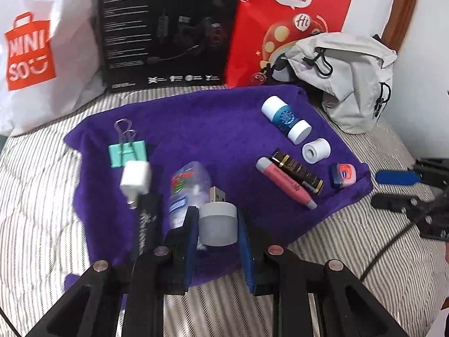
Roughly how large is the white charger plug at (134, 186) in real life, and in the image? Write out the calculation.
True size: about 4.4 cm
Edges: (132, 204), (138, 160)
Size in pixels = sqrt((138 - 132)^2 + (204 - 160)^2) = 44 px
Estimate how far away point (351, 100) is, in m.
0.282
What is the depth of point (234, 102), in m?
0.291
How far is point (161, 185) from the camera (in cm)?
20.8
